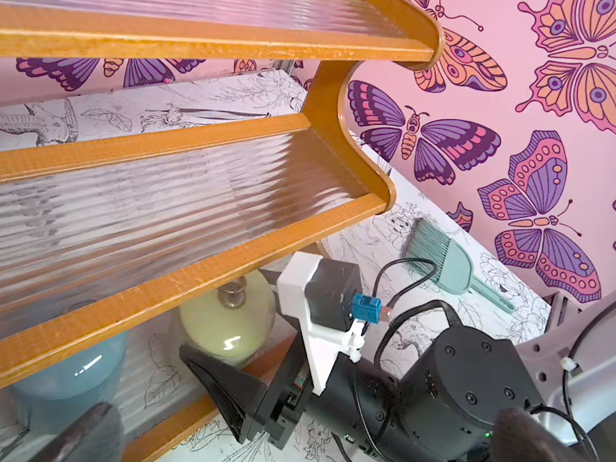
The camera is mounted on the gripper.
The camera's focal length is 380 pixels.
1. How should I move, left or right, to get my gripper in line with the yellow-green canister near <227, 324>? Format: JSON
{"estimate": "left"}
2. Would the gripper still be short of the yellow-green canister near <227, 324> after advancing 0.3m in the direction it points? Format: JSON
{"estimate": false}
